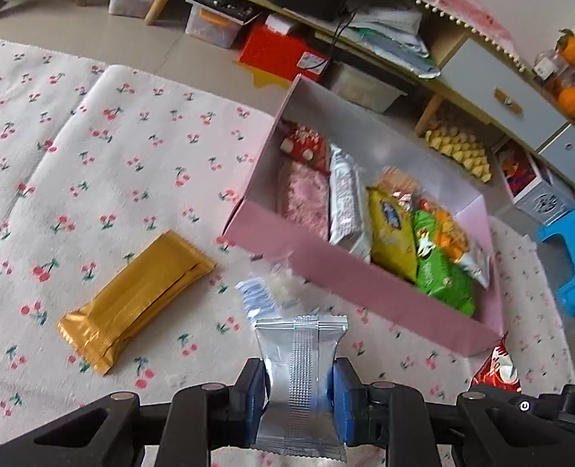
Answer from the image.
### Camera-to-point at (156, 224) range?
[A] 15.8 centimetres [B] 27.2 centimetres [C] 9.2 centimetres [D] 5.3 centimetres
[B] 27.2 centimetres

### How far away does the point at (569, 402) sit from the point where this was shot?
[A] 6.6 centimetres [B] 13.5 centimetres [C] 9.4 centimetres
[B] 13.5 centimetres

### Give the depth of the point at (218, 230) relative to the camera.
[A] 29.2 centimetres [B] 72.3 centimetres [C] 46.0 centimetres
[A] 29.2 centimetres

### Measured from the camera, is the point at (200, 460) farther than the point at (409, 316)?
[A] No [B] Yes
[A] No

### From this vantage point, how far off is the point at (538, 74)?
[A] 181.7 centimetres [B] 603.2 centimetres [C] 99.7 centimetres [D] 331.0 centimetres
[C] 99.7 centimetres

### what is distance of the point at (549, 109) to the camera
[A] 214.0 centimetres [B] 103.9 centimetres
[B] 103.9 centimetres

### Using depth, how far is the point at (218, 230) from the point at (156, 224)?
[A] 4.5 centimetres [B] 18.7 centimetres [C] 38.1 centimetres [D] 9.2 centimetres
[A] 4.5 centimetres

